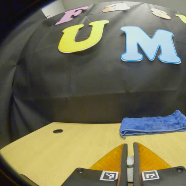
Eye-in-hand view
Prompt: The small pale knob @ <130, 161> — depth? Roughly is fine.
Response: Somewhere near 8 cm.

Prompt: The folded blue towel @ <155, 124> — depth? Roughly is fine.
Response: Somewhere near 34 cm.

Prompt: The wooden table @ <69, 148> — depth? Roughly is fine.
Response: Somewhere near 30 cm.

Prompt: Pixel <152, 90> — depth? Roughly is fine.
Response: Somewhere near 46 cm.

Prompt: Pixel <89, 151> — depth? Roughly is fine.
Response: Somewhere near 27 cm.

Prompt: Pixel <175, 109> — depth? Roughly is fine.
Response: Somewhere near 42 cm.

